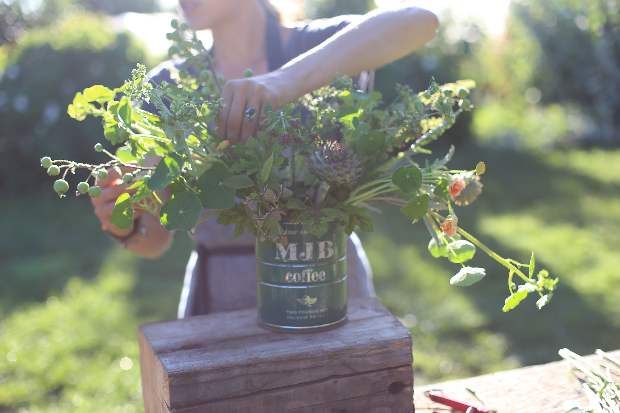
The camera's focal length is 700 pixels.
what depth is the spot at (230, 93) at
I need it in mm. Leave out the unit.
965
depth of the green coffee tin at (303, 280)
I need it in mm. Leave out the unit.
975
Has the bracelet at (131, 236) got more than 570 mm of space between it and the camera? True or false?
true
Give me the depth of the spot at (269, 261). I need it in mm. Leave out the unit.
991
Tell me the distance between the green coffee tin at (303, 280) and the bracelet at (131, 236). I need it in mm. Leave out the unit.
384
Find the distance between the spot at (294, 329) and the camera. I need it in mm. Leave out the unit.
1001
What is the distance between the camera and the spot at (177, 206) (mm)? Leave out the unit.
901
